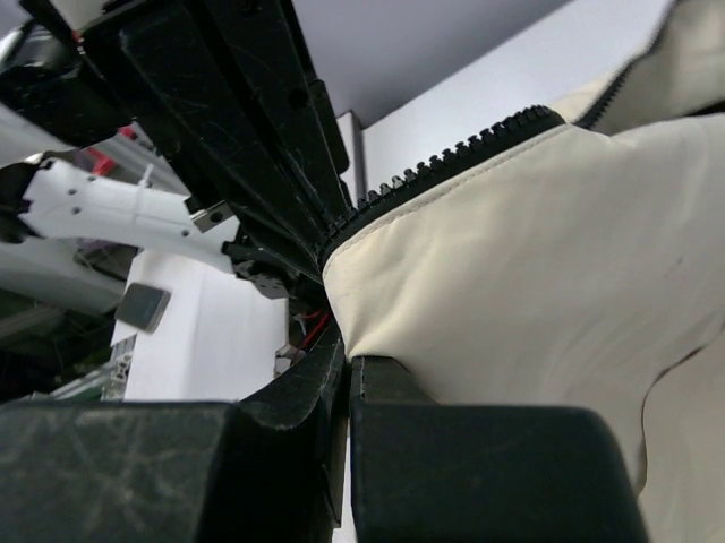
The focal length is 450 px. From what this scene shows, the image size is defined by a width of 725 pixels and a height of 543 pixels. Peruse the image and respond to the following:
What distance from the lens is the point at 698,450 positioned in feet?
0.906

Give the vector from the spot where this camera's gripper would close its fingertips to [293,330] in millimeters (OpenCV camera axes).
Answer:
(-94, 61, 416)

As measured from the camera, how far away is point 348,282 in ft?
0.354

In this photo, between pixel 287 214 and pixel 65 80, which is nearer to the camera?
pixel 287 214

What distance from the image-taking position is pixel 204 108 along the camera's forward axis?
0.143 m

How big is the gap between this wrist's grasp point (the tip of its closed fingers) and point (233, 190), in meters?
0.081

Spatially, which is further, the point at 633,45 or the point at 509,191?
the point at 633,45

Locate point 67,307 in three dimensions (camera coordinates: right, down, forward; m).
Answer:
(-1.917, 0.245, 2.763)

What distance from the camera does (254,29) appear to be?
0.141 m

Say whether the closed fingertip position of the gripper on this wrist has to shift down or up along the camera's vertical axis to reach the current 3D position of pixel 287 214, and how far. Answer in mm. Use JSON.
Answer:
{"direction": "up", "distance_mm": 38}

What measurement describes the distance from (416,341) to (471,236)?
0.029m

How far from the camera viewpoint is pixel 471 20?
57.2 centimetres

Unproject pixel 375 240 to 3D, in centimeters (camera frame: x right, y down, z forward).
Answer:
(0.1, -0.7, 10.9)

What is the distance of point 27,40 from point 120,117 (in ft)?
0.193

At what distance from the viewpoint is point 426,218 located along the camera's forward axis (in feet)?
0.358

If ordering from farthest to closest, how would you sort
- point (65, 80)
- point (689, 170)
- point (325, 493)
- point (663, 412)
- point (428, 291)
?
point (663, 412) → point (65, 80) → point (689, 170) → point (428, 291) → point (325, 493)

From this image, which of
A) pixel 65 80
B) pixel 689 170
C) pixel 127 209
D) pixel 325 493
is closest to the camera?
pixel 325 493

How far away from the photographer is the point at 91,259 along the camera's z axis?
2611mm

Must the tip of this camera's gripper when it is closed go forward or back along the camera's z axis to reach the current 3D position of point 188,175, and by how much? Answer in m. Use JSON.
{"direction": "forward", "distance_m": 0.040}

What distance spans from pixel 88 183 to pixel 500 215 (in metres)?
0.432

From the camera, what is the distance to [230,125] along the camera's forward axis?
14.8 cm

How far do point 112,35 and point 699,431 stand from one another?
367 millimetres

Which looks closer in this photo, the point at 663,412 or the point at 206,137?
the point at 206,137

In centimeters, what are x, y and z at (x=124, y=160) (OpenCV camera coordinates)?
(-37.4, -16.3, 66.4)

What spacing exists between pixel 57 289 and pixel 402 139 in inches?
108.55

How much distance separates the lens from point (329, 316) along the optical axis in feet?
1.687

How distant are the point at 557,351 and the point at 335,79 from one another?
0.600m
